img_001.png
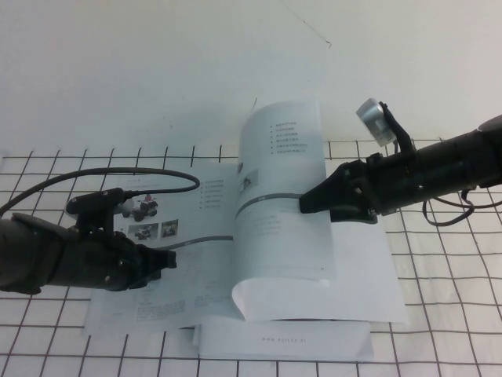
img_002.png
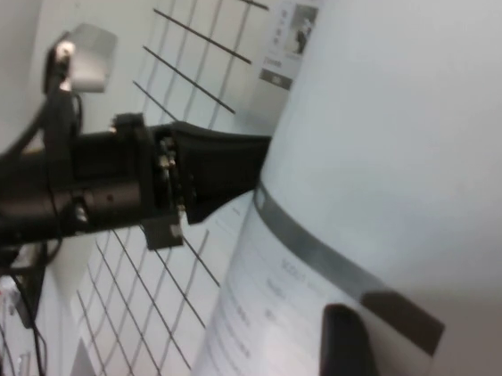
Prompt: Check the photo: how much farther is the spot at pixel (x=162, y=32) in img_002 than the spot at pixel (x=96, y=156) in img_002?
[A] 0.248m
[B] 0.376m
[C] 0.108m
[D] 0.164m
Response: A

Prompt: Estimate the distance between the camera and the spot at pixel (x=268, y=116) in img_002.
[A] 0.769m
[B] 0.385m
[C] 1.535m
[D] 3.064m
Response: B

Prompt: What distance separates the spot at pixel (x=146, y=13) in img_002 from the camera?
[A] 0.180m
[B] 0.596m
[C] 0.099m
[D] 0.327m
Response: B

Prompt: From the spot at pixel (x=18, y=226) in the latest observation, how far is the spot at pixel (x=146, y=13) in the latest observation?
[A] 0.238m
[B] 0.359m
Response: B

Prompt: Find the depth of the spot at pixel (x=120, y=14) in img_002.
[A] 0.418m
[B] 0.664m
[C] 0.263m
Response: B

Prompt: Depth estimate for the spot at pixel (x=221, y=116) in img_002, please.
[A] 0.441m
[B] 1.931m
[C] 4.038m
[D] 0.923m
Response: A

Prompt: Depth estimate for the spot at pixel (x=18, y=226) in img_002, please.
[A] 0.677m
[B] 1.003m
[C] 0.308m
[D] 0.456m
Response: C

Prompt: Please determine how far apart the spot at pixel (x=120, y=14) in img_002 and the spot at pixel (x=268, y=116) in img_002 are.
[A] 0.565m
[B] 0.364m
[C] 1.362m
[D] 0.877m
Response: B

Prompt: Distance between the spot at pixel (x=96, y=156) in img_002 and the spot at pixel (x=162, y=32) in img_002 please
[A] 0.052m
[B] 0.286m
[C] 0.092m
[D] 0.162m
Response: B

